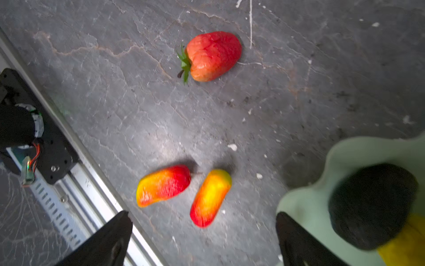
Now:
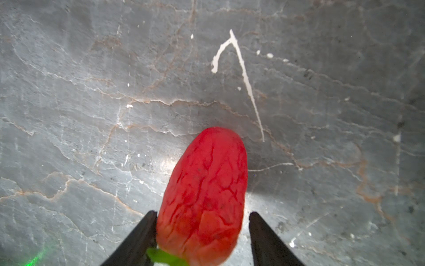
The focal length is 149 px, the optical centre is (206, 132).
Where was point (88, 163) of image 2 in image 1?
[150, 38]
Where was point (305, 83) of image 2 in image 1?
[276, 24]
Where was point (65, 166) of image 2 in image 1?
[135, 36]
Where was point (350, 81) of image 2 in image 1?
[295, 28]
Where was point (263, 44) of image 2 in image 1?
[262, 1]
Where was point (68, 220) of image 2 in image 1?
[120, 72]
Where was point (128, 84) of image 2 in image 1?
[191, 0]
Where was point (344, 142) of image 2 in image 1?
[286, 58]
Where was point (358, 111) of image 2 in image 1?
[296, 43]
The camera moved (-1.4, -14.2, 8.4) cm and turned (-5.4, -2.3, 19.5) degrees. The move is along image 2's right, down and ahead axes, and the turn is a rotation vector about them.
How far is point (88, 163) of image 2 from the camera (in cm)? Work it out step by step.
Same point in image 1: (150, 38)
Lens distortion: small, but non-square pixels can throw off triangulation
Depth ≈ 12.9 cm
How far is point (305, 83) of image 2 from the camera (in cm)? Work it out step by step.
Same point in image 1: (276, 24)
Lens distortion: small, but non-square pixels can throw off triangulation
Depth ≈ 8.9 cm
